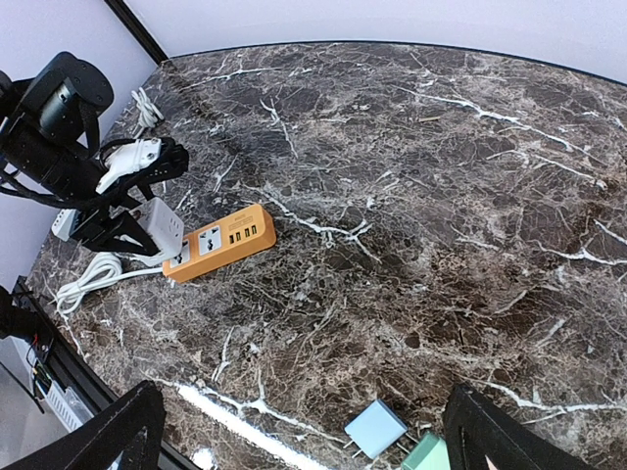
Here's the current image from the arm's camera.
Could you tell me the width of the orange power strip?
=> Close to 5.6 cm.
Is it the blue block located at <375, 430> or the orange power strip that's farther from the camera?
=> Looks like the orange power strip.
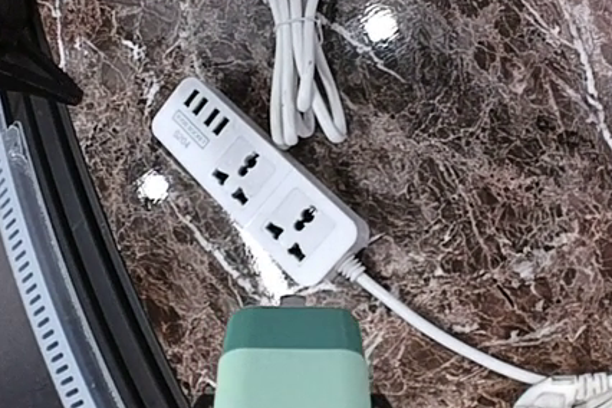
Could you tell me the width of the white power strip located at <286, 211>?
=> Close to 5.0 cm.
